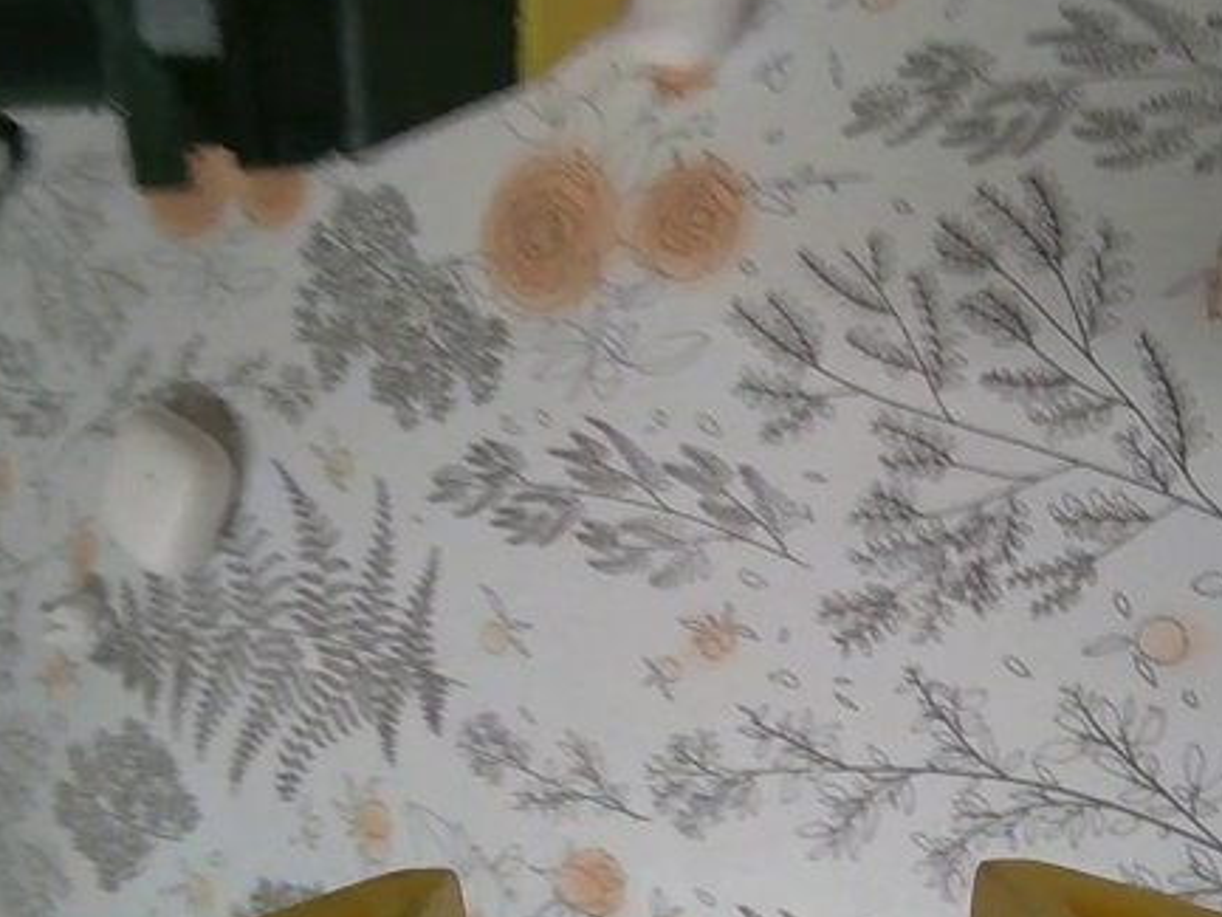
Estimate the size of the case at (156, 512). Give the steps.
Physical span ≈ 4.6 cm
Endpoints: (135, 560), (196, 424)
Apparent span = √((196 - 135)² + (560 - 424)²) = 149 px
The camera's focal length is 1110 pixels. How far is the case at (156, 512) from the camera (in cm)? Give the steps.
Depth = focal length · physical span / apparent span = 1110 · 4.6 / 149 = 34.3 cm
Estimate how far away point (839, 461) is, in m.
0.240
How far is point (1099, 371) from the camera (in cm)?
21.4
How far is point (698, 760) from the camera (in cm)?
25.5
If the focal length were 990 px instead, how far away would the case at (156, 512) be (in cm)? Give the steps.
Depth = focal length · physical span / apparent span = 990 · 4.6 / 149 = 30.6 cm
